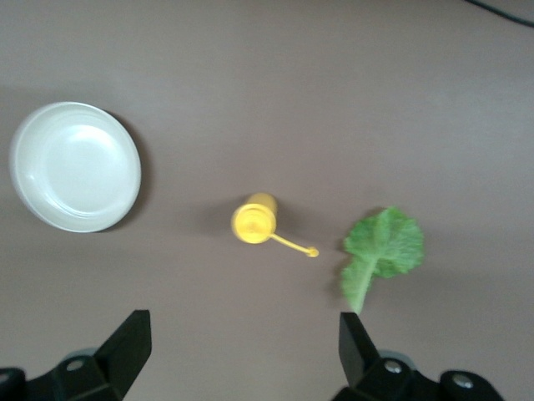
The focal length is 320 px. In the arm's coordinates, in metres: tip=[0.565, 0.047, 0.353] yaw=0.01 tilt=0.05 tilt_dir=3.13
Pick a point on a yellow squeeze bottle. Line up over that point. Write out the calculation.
Yellow squeeze bottle: pixel (254, 219)
Where the gripper would land: (267, 234)
Offset right in the picture: about -0.014 m
Offset up in the picture: about 0.018 m
Picture right, in the arm's axes = (cos(yaw), sin(yaw)) = (cos(0.01), sin(0.01)) = (1.000, 0.010)
Picture up, in the arm's axes = (-sin(yaw), cos(yaw)) = (-0.010, 1.000)
Move = offset right * picture right + offset up * picture up = -0.014 * (1.000, 0.010) + 0.018 * (-0.010, 1.000) = (-0.014, 0.018) m
Target = tip + move = (0.565, 0.047) + (-0.014, 0.018) = (0.551, 0.065) m
Distance to move = sqrt((-0.014)^2 + 0.018^2) = 0.023 m
Already lined up (within 0.02 m)? 0.023 >= 0.02, so no
